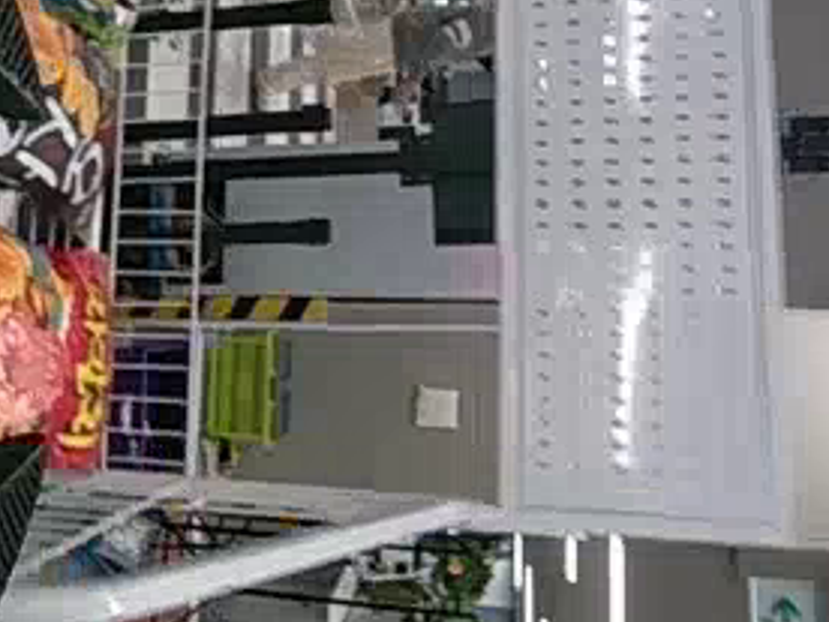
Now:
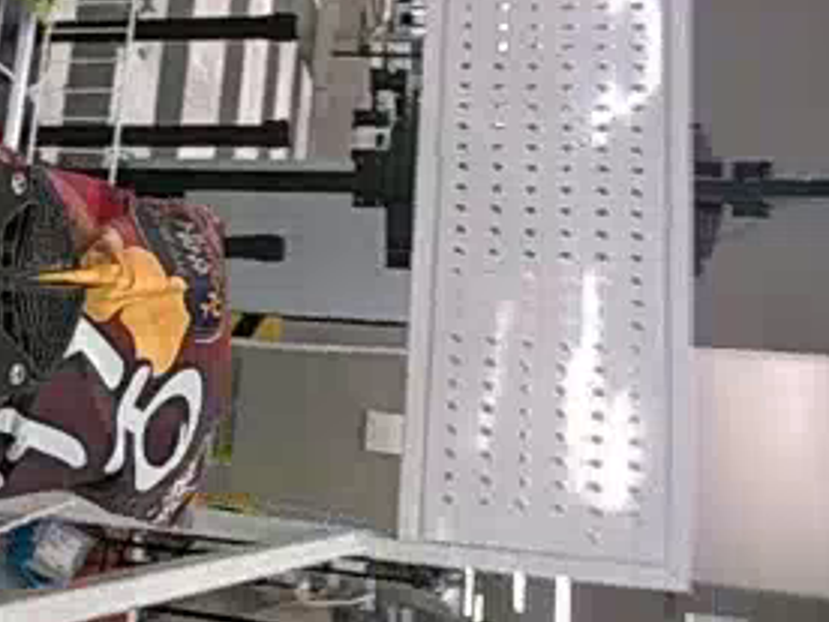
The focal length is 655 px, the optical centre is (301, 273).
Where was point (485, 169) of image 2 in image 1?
[565, 145]
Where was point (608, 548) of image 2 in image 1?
[709, 508]
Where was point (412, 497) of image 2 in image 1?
[510, 465]
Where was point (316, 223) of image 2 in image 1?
[362, 205]
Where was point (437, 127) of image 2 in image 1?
[513, 106]
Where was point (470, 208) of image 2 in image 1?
[551, 182]
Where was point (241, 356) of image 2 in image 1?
[290, 338]
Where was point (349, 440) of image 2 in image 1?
[401, 416]
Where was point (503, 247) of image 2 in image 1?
[587, 219]
